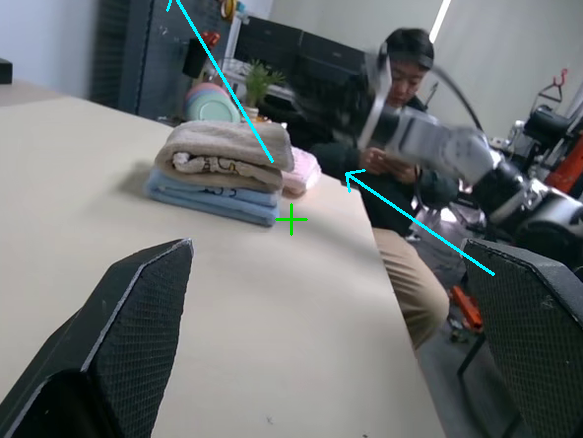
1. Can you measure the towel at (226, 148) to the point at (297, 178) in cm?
18.1 centimetres
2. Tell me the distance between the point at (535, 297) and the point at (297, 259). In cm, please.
35.0 centimetres
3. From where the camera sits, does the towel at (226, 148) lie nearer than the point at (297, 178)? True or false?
True
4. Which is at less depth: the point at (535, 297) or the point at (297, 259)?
The point at (535, 297)
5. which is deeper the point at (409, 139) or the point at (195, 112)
The point at (195, 112)
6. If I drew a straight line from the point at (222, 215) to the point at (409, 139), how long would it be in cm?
23.5 centimetres
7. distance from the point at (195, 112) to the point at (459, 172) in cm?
93.9 centimetres
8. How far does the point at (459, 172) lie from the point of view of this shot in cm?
42.1 centimetres
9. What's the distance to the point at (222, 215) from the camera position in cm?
47.1 centimetres
